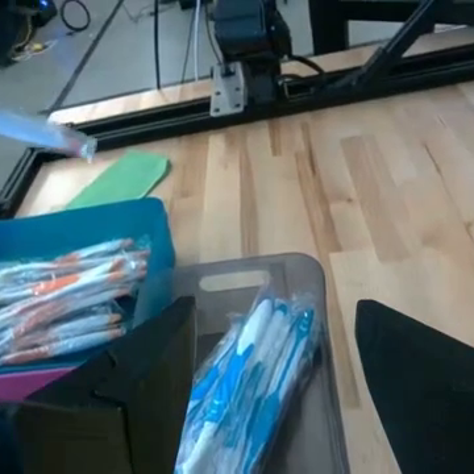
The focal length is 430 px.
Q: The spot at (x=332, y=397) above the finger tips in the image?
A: no
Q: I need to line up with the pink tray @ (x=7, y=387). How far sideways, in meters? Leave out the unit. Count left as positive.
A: +0.183
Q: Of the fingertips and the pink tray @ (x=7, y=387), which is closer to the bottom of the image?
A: the pink tray @ (x=7, y=387)
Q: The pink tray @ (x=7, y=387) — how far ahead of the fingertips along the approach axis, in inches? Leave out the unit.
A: 6.4
